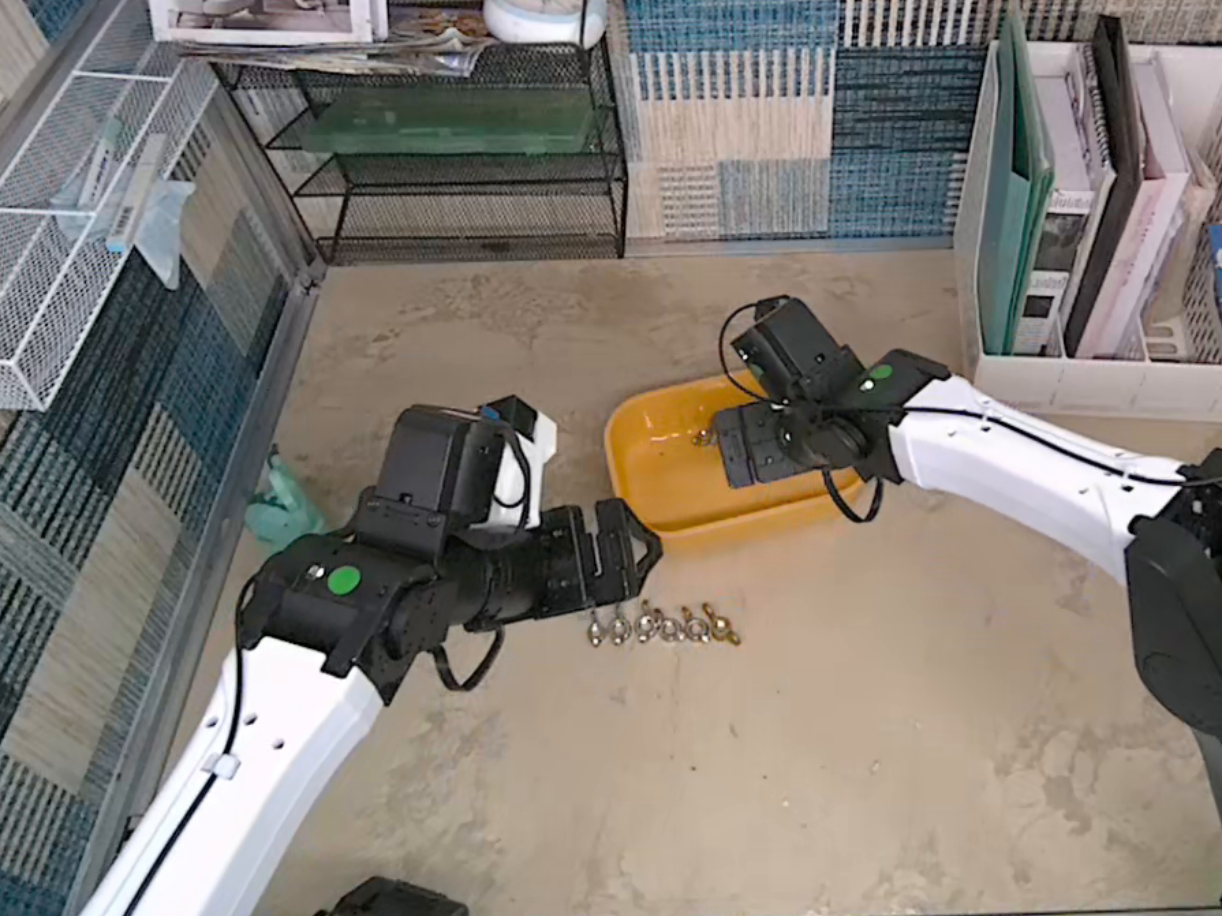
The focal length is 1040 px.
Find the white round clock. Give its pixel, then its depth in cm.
(522, 2), 91.8 cm
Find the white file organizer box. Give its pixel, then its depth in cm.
(1157, 220), 95.8 cm
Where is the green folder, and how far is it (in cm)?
(1019, 199), 85.6 cm
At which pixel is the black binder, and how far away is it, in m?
(1107, 34), 0.972 m
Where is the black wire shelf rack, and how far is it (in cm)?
(374, 141), 95.1 cm
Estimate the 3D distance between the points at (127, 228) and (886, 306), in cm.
74.8
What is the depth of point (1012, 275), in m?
0.930
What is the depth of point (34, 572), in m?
0.809
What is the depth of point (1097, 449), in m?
0.588
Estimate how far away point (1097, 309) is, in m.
0.965
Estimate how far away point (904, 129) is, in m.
1.154
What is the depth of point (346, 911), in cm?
65.4
